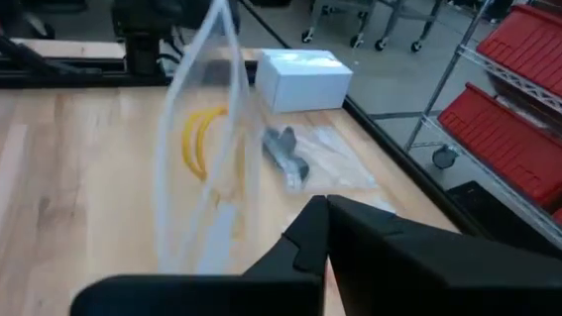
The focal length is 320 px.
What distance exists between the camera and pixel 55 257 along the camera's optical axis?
31.1cm

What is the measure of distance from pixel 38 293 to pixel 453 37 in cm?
524.7

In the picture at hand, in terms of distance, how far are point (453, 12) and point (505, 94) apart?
4284 mm

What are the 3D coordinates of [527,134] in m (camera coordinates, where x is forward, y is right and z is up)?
(1.159, 0.933, 0.090)

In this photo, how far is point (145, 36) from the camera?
0.52 m

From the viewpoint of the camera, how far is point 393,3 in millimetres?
3280

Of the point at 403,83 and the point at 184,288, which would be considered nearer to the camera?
the point at 184,288

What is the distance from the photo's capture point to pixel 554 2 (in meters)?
1.06

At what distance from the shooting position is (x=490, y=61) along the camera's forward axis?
1.16 meters

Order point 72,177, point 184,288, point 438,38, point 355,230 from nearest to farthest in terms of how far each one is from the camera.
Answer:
point 184,288, point 355,230, point 72,177, point 438,38

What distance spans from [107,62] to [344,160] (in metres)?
0.44

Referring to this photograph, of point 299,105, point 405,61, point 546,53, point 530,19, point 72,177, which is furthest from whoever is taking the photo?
point 405,61

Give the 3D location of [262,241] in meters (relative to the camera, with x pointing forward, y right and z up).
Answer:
(0.367, -0.021, -0.095)

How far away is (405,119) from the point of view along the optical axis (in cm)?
227.7

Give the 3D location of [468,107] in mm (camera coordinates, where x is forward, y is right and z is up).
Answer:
(1339, 810, 218)

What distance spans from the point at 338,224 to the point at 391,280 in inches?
1.13

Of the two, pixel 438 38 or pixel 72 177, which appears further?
pixel 438 38

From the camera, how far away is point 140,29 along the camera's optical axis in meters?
0.51

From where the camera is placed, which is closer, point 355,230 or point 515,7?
point 355,230

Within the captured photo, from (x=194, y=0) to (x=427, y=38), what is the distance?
4.70 m

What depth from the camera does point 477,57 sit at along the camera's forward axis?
3.964ft

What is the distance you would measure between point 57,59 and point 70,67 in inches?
1.70

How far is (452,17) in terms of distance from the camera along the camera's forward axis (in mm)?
4742
